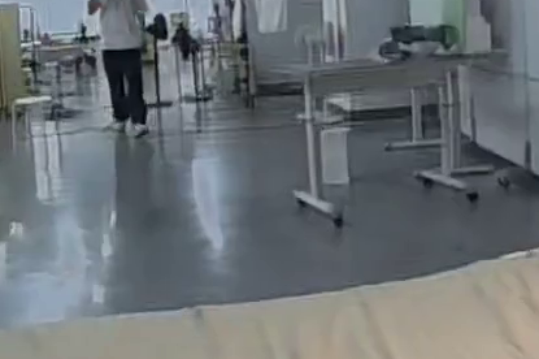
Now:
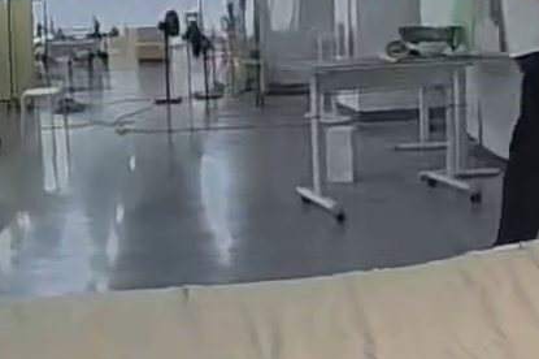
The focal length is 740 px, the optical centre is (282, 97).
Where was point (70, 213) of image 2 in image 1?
[64, 223]
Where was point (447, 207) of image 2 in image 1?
[444, 206]
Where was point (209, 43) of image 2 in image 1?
[197, 45]
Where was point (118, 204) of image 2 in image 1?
[111, 212]
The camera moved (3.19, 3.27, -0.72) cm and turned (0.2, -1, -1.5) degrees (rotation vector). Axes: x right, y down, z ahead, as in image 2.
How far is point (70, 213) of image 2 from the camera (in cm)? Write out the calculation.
Match in image 1: (64, 223)
Lens distortion: too large to triangulate
Depth ≈ 380.2 cm
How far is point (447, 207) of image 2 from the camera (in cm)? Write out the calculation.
Match in image 1: (444, 206)
Lens distortion: small
Corrected for the turn = (444, 206) rotated by (-0.2, 1, 1.5) degrees = (455, 213)
Parallax in x = 455 - 447 = 8 px, too small to triangulate
Depth ≈ 362.2 cm
